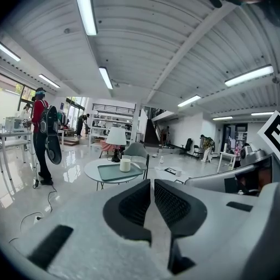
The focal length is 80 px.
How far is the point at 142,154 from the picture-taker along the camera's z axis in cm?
163.9

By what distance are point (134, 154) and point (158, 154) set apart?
2.838 metres

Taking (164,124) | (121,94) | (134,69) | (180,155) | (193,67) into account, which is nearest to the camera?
(193,67)

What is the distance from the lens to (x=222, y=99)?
2.139m

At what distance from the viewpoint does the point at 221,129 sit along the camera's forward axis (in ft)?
13.720

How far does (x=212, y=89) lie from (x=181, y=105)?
143.6 cm

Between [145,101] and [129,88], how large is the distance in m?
1.220

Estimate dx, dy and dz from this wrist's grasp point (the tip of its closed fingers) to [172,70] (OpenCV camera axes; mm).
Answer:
(809, -2025, 1684)

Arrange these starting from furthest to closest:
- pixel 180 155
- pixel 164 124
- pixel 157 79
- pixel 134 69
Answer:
pixel 164 124
pixel 180 155
pixel 157 79
pixel 134 69

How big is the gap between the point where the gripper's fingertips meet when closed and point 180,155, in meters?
5.057

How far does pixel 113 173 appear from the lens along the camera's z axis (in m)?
0.600

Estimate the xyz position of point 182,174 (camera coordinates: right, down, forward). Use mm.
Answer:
(677, 566, 1158)

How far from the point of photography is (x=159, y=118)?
547.7 centimetres

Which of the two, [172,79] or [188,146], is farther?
[188,146]

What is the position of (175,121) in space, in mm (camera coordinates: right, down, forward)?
(2625, -1437, 5757)

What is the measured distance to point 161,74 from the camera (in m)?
2.063

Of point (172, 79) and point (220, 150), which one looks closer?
point (172, 79)

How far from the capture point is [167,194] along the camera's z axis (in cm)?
7.4

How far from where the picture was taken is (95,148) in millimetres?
3544

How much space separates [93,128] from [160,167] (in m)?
3.629

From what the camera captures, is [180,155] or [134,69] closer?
[134,69]

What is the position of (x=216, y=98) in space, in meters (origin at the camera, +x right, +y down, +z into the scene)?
(2.804, -1.575, 2.104)

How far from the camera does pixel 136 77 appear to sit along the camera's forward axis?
2.455 m

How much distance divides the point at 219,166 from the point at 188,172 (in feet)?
4.023

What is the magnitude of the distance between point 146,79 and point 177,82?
1052mm

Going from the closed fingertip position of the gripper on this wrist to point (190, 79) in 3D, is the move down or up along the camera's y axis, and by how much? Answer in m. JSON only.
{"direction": "up", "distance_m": 1.953}

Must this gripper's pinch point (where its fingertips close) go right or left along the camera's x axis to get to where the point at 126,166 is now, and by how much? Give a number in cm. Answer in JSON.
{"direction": "left", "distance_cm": 13.2}
